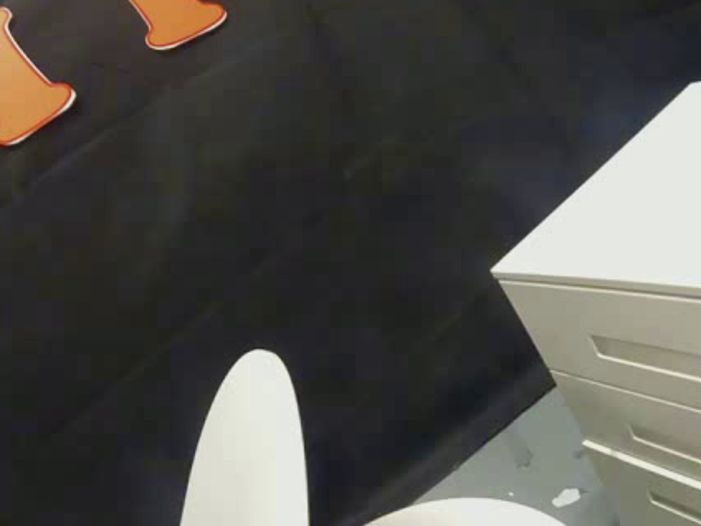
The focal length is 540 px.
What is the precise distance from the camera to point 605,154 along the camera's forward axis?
1.194 meters

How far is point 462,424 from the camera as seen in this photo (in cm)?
134.1

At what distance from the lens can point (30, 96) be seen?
826 millimetres

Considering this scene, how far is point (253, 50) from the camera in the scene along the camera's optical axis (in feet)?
3.214

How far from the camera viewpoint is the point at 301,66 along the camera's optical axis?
1.015 metres

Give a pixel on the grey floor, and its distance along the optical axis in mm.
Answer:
(503, 465), 1267 mm

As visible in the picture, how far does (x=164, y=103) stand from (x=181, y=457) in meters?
0.822

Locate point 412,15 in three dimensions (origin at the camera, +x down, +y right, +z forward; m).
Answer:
(-0.633, 0.132, 1.074)

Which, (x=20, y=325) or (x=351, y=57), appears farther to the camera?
(x=351, y=57)

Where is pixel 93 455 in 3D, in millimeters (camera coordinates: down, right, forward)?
(434, -538, 961)

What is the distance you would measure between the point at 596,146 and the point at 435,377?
29.91 inches

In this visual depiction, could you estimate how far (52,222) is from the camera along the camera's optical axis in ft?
2.854

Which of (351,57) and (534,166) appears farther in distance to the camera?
(534,166)

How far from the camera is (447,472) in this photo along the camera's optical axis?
4.457ft

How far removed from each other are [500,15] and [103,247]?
0.976 metres

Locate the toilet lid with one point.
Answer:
(238, 506)

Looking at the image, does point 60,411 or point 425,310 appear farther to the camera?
point 425,310

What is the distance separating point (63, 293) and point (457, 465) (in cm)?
110.9

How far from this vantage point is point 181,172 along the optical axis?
3.130ft
